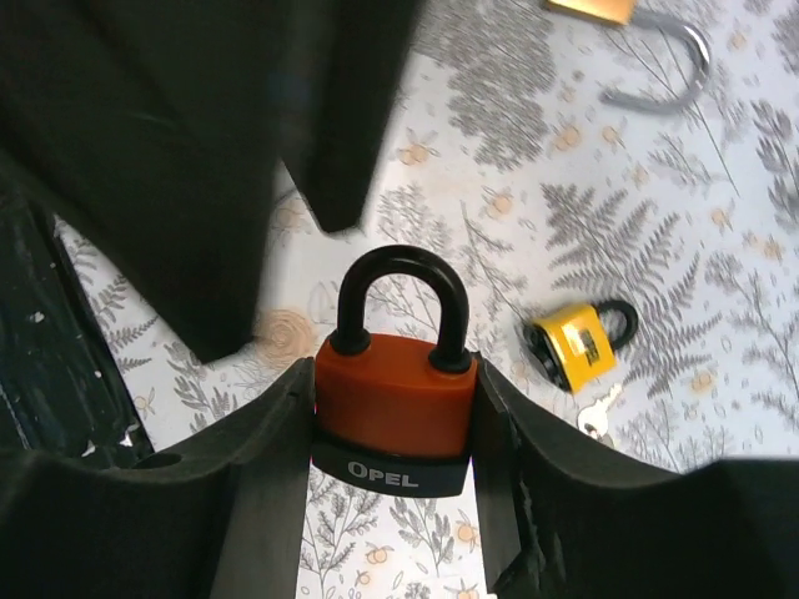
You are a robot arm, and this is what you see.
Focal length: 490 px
- Can I get the width of the padlock seen at column 395, row 393?
- approx. 41 mm
- Where along the depth axis is the padlock seen at column 395, row 393, counting from the camera?
- approx. 120 mm
